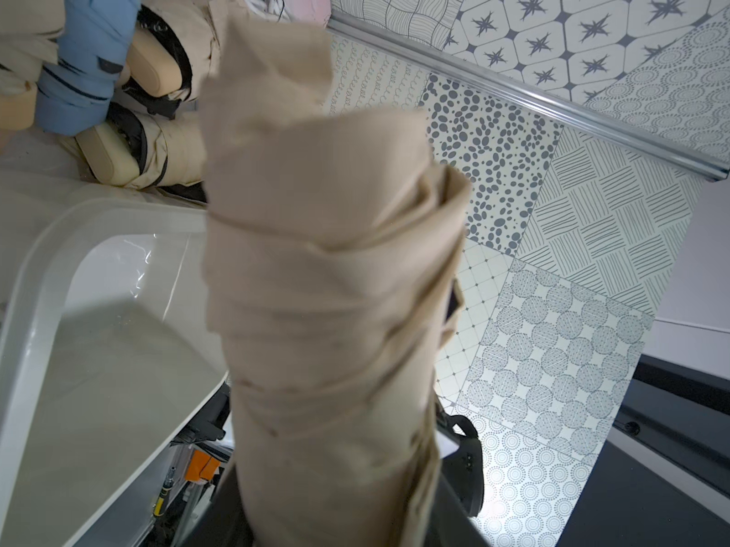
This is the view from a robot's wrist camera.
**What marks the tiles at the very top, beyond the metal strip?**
They have dark star shapes set inside outlined panels.

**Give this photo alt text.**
A beige cloth-wrapped object seen close up above a patterned tile floor, beside a white basin or tub.

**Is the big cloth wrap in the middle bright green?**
No, the cloth wrap in the middle is beige.

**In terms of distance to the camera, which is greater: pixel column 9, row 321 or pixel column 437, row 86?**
pixel column 437, row 86

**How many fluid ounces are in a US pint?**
16 fluid ounces

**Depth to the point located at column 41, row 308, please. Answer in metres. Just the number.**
0.103

